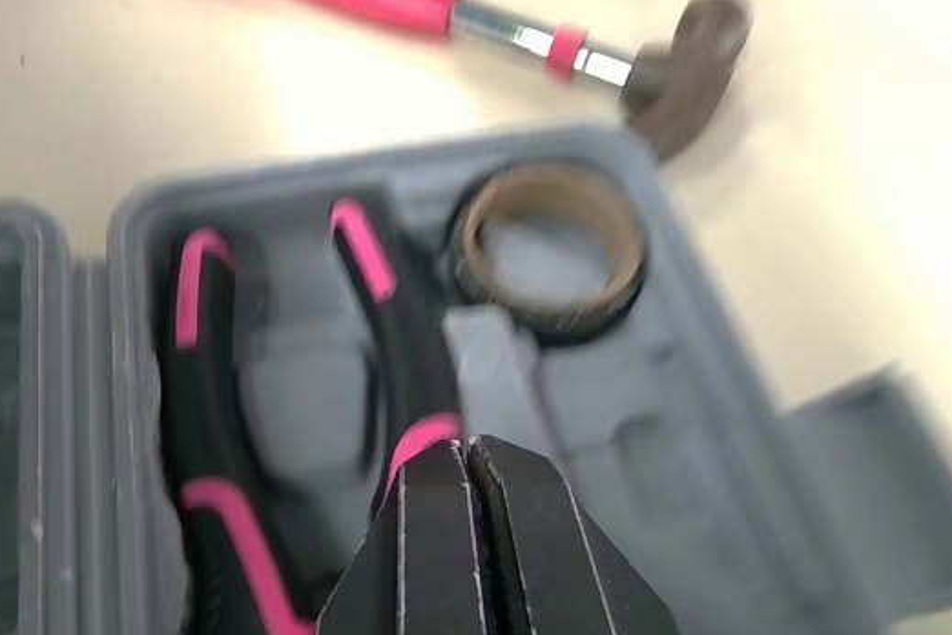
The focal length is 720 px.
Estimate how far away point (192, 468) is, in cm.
12.5
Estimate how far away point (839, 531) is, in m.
0.123
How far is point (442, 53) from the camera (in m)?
0.204
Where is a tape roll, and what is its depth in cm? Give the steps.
Location: (571, 192)
Endpoints: (471, 201), (637, 294)
Apparent span = √((637 - 471)² + (294 - 201)²) = 190 px
True span ≈ 4.0 cm
Depth = focal length × true span / apparent span = 720 × 4.0 / 190 = 15.2 cm
